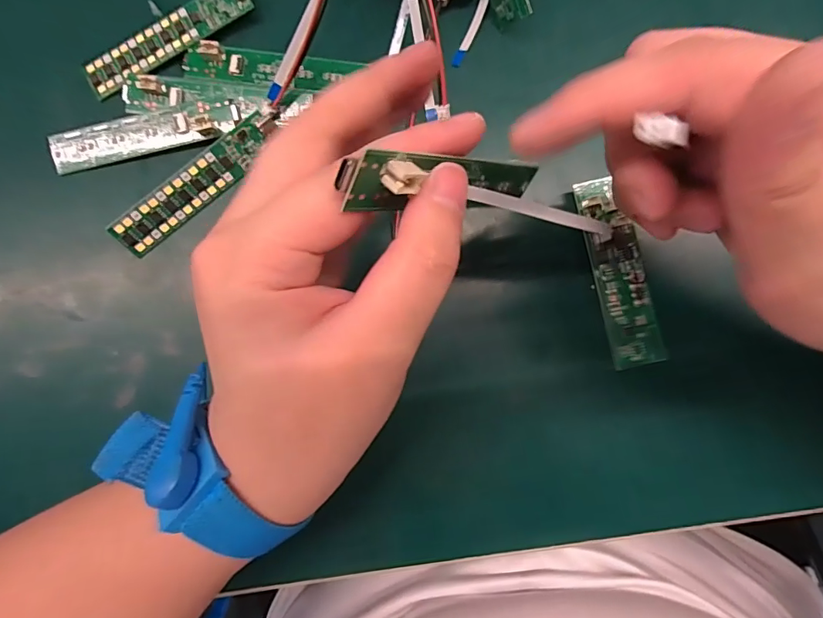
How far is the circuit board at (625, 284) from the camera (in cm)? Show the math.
Edges: (594, 179), (640, 366)
Real size ~ 8.4 cm
Size in the image = sqrt((640 - 594)**2 + (366 - 179)**2) = 193 px
Focal length ~ 470 px
Distance from the camera = focal length * real size / size in the image = 470 * 8.4 / 193 = 20.5 cm
